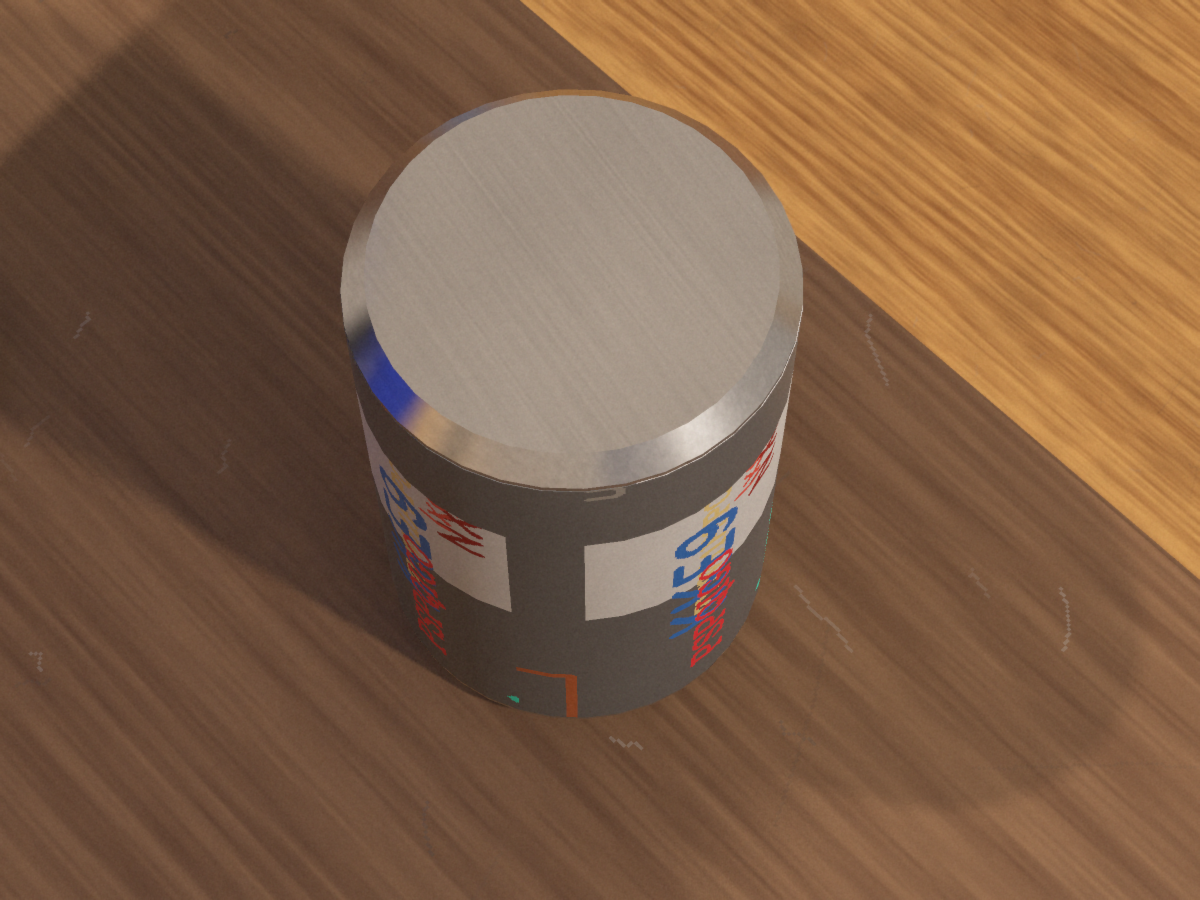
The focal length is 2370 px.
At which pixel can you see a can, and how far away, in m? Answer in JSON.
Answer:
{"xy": [573, 393], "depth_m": 0.365}

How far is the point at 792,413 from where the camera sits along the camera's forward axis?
19.20 inches

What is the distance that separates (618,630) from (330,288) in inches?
4.86

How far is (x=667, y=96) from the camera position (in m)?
1.479

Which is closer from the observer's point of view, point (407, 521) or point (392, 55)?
point (407, 521)

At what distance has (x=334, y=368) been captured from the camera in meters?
0.492

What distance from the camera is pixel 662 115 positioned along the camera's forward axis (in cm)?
38.8

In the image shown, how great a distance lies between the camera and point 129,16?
532 millimetres

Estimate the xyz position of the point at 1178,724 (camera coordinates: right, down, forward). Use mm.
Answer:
(112, 53, 458)

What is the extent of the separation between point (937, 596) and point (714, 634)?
0.173 ft

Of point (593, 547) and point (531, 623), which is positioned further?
point (531, 623)

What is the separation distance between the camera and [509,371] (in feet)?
1.204

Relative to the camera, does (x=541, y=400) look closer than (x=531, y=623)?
Yes

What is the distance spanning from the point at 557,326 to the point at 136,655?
139mm

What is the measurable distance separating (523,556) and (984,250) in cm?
107.9

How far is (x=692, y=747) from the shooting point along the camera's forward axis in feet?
1.494

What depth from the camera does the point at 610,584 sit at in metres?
0.397

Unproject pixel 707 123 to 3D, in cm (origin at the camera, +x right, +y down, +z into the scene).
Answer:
(6.7, -20.2, 147.0)
